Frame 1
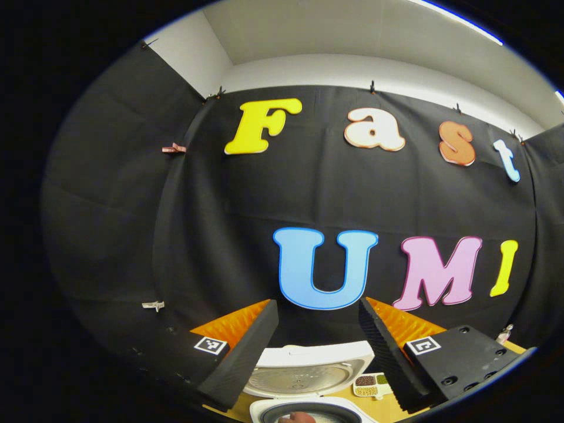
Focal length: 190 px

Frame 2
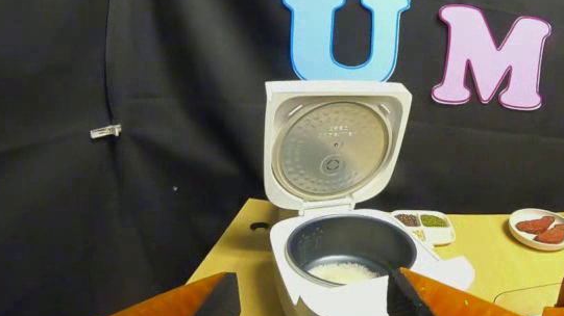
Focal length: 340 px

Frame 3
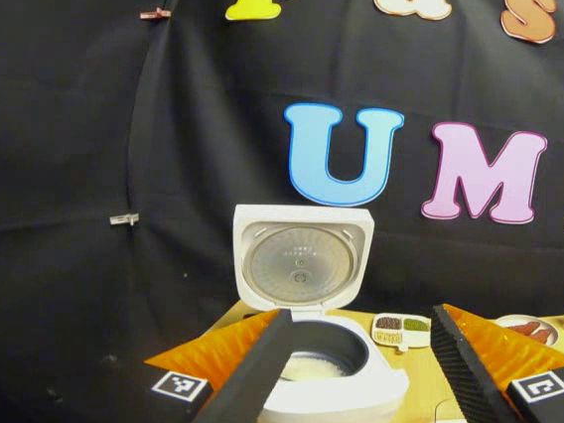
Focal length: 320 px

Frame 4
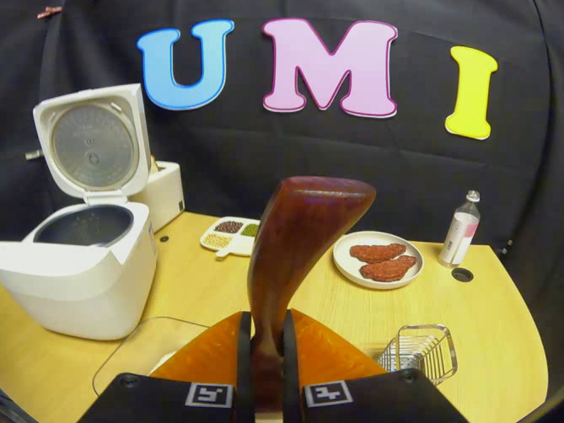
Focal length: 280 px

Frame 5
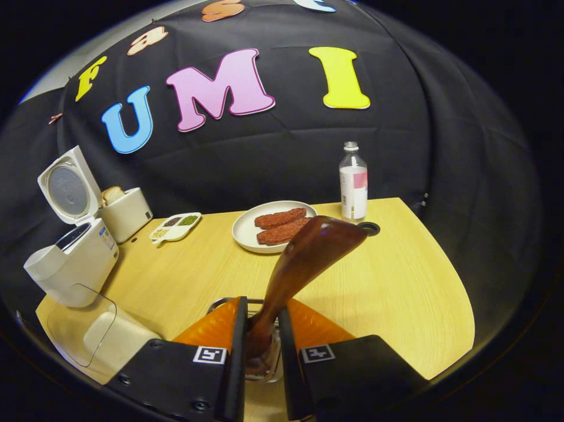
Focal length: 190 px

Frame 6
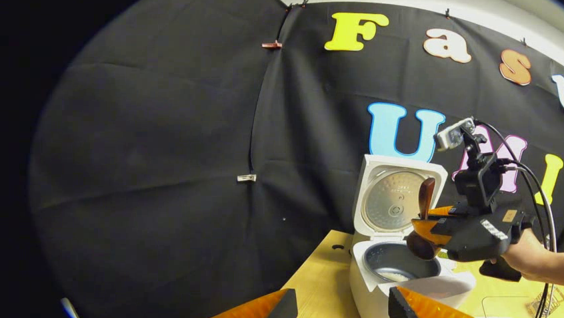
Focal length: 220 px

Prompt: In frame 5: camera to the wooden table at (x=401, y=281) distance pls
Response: Around 0.223 m.

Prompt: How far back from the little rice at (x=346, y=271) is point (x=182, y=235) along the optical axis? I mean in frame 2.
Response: Roughly 0.494 m farther from the camera.

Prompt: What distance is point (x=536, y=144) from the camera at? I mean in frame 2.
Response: Close to 0.788 m.

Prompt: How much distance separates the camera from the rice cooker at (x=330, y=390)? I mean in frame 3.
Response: I'd say 0.372 m.

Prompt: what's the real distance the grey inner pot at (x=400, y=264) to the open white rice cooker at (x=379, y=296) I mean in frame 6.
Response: Looks like 0.254 m.

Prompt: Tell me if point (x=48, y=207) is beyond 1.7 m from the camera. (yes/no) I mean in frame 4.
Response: No.

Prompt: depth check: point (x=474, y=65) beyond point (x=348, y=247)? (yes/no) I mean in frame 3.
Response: Yes.

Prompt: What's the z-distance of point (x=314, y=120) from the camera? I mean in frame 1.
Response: It's about 0.652 m away.

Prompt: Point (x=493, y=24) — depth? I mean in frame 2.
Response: Point (x=493, y=24) sits about 0.690 m away.

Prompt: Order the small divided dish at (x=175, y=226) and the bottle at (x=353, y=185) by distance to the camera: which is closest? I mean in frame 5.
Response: The bottle, it seems.

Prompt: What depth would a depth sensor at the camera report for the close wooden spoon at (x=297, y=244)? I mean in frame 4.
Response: Maybe 0.086 m.

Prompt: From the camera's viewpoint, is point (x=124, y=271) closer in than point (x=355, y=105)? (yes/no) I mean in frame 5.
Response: Yes.

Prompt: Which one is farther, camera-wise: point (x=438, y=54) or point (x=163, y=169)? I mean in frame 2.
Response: The farther one is point (x=163, y=169).

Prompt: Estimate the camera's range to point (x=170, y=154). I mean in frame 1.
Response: I'd say 0.697 m.

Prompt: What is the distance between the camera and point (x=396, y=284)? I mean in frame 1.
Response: Depth: 0.462 m.

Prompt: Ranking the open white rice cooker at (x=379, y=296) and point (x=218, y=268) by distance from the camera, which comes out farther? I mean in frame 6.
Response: Point (x=218, y=268) is the farther one.

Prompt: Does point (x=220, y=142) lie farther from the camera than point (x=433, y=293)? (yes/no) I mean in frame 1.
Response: Yes.

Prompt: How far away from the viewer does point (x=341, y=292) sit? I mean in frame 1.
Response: It's 0.498 m away.

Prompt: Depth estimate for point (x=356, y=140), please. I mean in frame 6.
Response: Approximately 0.850 m.

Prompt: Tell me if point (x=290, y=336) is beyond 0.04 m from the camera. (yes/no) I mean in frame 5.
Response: Yes.

